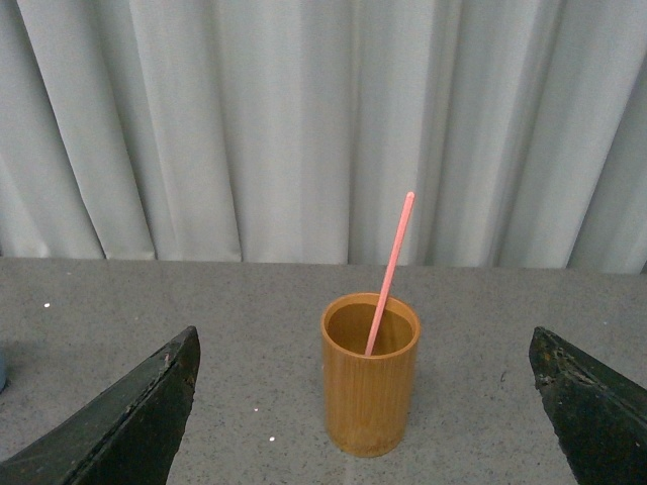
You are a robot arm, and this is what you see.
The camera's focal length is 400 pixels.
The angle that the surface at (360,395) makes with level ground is 90°.
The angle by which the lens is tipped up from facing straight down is 60°.
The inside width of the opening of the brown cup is 7 centimetres.
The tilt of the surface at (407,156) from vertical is 1°.
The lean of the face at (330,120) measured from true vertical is 0°.
